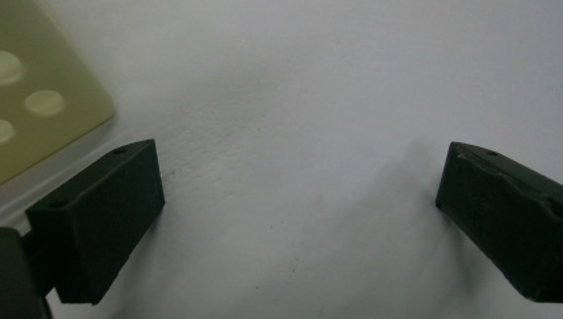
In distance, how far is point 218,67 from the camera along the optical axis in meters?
0.122

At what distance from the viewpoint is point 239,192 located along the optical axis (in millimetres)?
100

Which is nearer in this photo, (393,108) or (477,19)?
(393,108)

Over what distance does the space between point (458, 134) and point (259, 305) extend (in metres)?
0.097

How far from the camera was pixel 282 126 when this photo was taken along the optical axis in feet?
0.365

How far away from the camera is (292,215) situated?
0.319 ft

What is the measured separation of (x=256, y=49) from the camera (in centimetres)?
12.7

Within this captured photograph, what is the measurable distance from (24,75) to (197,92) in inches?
2.08

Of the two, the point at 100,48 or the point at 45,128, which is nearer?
the point at 45,128

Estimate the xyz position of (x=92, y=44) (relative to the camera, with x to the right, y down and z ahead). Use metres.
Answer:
(-0.083, -0.050, 0.125)

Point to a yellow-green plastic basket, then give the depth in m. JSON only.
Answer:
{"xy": [40, 100], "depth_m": 0.085}

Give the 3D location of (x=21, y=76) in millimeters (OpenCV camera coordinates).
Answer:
(-70, -22, 77)

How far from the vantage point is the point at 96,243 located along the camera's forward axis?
0.200 feet

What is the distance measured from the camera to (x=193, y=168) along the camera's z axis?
0.103 m

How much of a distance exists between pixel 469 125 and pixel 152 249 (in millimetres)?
126

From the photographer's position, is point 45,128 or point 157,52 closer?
point 45,128

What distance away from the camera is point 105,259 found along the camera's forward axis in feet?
0.209

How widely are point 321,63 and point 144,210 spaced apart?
3.60 inches
